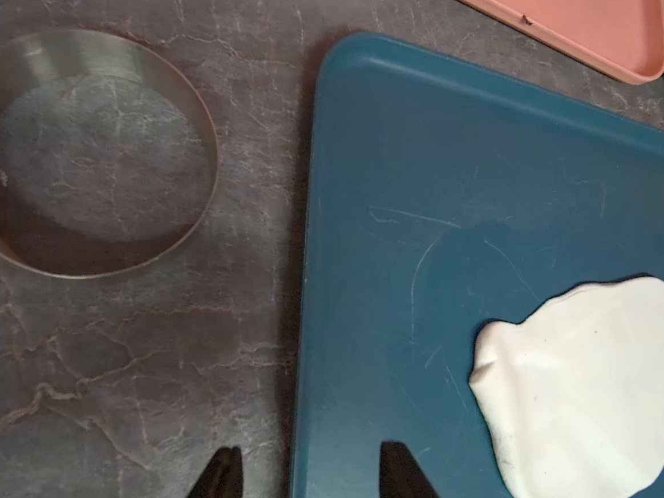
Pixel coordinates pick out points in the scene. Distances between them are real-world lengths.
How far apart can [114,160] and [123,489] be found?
0.113m

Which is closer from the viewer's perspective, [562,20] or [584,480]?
[584,480]

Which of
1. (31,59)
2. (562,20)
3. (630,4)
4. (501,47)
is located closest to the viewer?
(31,59)

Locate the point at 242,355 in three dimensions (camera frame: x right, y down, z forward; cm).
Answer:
(-3.6, 4.0, 15.4)

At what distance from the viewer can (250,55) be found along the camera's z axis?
175mm

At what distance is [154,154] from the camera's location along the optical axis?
0.151 meters

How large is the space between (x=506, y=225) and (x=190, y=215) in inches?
6.41

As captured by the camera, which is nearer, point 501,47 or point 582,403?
point 582,403

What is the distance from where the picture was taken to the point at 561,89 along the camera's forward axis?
0.258 m

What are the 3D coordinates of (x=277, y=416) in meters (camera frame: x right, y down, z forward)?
(-0.023, 0.063, 0.156)

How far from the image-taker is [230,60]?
17.1cm

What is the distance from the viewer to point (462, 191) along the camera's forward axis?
0.206 m

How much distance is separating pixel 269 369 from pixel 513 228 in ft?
0.487

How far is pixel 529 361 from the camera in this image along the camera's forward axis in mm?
198

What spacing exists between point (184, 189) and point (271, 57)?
0.244 feet

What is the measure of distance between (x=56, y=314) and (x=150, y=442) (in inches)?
2.16

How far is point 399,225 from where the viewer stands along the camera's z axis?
0.614 feet

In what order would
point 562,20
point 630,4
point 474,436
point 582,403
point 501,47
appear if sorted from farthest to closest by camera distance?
point 630,4 → point 562,20 → point 501,47 → point 582,403 → point 474,436

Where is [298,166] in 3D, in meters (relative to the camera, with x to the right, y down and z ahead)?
(-0.016, -0.036, 0.176)

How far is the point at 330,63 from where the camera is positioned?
0.595 feet

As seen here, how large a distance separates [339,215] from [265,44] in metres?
0.084

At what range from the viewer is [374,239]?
18.1 cm

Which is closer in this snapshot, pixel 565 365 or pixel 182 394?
pixel 182 394
